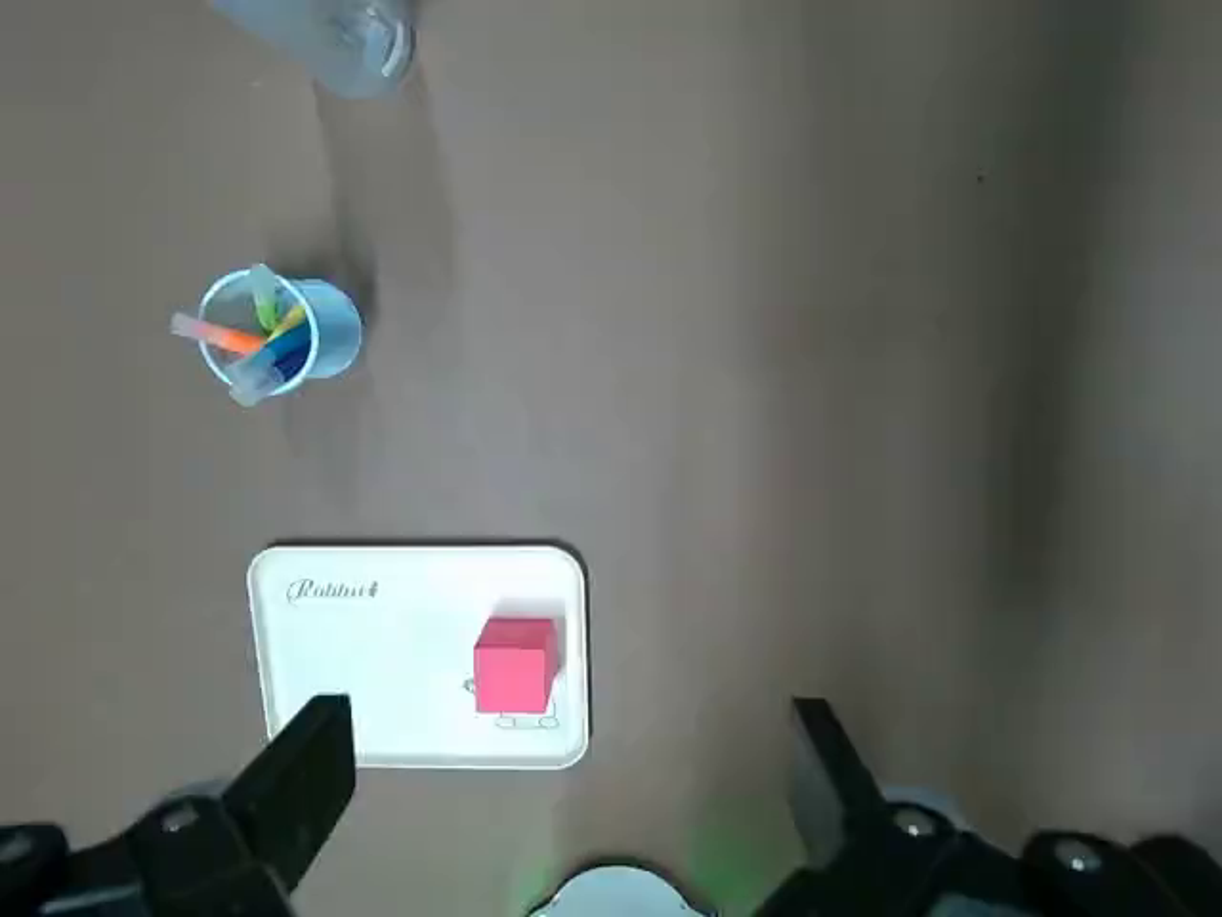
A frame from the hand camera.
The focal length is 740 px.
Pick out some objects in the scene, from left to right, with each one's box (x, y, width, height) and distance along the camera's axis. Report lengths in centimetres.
1. light blue cup: [199, 269, 164, 128]; 57.3 cm
2. white rectangular tray: [248, 544, 342, 226]; 68.2 cm
3. pink cube: [474, 617, 85, 97]; 61.7 cm

